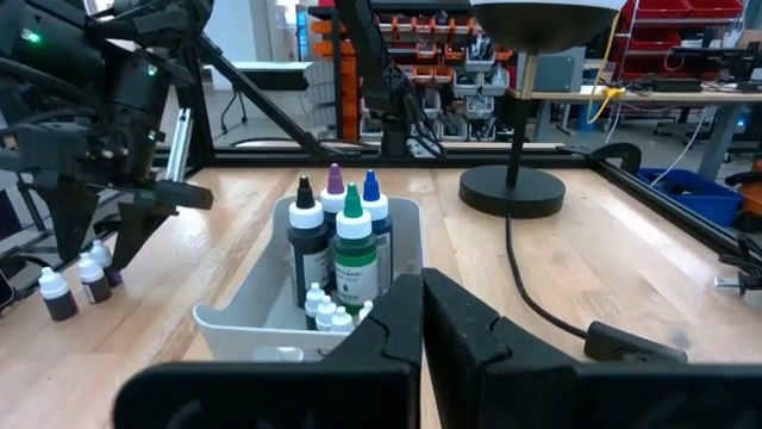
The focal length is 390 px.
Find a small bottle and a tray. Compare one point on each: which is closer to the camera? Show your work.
Small bottle: at (60, 299), depth: about 32.9 cm
Tray: at (253, 339), depth: about 21.0 cm
Depths: 21.0 < 32.9
Answer: tray
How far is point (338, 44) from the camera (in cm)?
244.2
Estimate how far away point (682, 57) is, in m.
3.244
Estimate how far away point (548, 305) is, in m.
0.358
